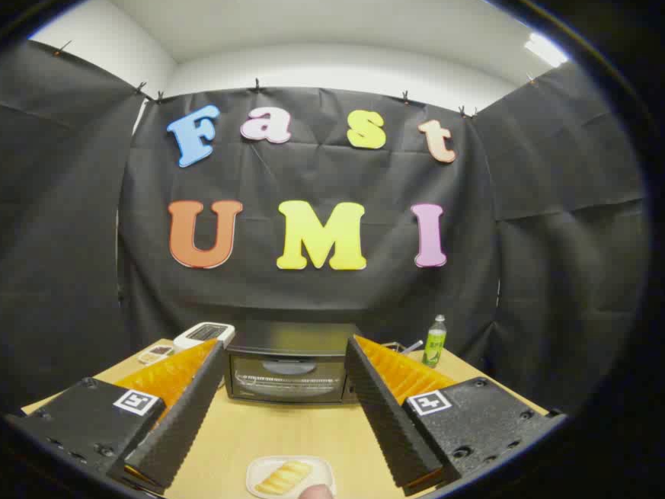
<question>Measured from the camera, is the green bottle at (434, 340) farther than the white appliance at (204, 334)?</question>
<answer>Yes.</answer>
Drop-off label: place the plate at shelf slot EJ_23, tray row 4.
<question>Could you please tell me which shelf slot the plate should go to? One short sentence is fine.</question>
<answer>The plate should go to shelf slot EJ_23.</answer>
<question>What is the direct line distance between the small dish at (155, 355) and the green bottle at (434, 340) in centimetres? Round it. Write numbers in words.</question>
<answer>Eighty-eight centimetres.</answer>
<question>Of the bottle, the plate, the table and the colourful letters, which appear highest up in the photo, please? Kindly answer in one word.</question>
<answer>Letters</answer>
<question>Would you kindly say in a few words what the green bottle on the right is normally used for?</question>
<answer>Holding a drink</answer>
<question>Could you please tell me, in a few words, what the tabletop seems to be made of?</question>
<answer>Light-coloured wood</answer>
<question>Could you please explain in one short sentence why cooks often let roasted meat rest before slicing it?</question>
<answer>Resting helps the meat keep more of its juices when it is cut.</answer>
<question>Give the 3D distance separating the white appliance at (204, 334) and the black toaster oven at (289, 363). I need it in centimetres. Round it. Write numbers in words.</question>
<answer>Twenty-nine centimetres.</answer>
